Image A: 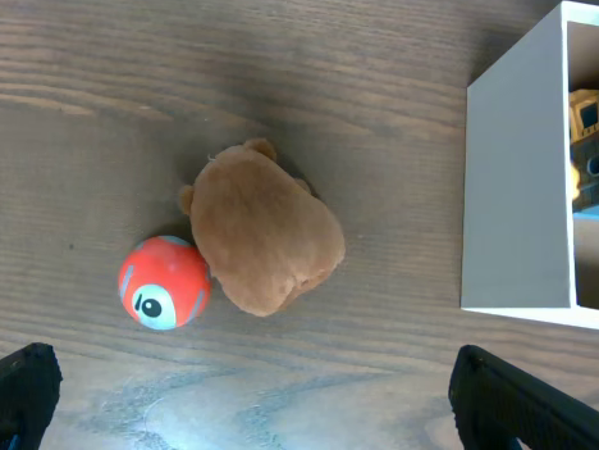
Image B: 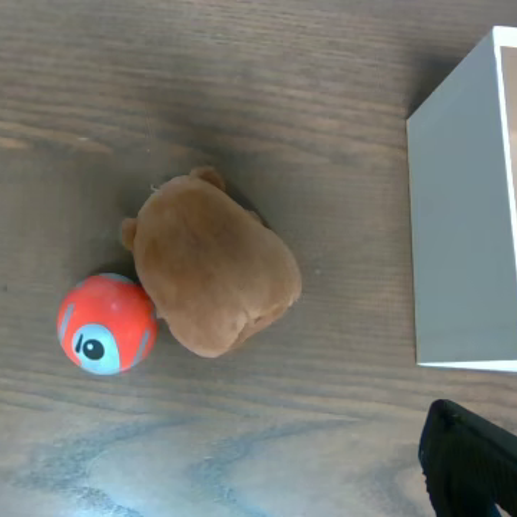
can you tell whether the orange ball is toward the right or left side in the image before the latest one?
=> left
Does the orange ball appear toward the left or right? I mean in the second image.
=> left
